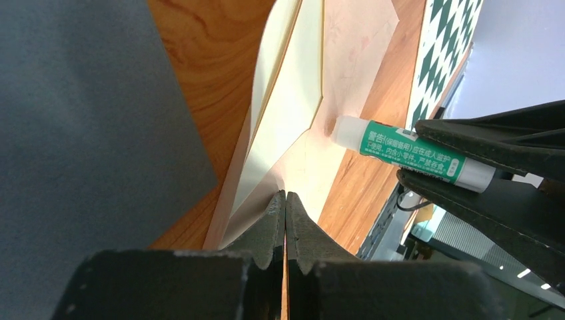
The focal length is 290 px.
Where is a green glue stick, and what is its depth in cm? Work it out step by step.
Position in the image: (385, 143)
Edges: (335, 126), (492, 177)
Span in the image = √((492 - 335)² + (177 - 126)²) = 165 px
Physical span ≈ 7.7 cm
Depth = focal length × physical span / span in the image = 290 × 7.7 / 165 = 13.5 cm
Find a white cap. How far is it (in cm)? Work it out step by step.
Position in the image: (350, 128)
Edges: (343, 146), (354, 117)
Span in the image = √((354 - 343)² + (146 - 117)²) = 31 px
Physical span ≈ 1.6 cm
Depth = focal length × physical span / span in the image = 290 × 1.6 / 31 = 15.0 cm
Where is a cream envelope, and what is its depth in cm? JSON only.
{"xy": [362, 20], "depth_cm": 15.5}
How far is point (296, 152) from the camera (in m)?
0.15
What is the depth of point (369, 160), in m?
0.27
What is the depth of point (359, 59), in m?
0.17
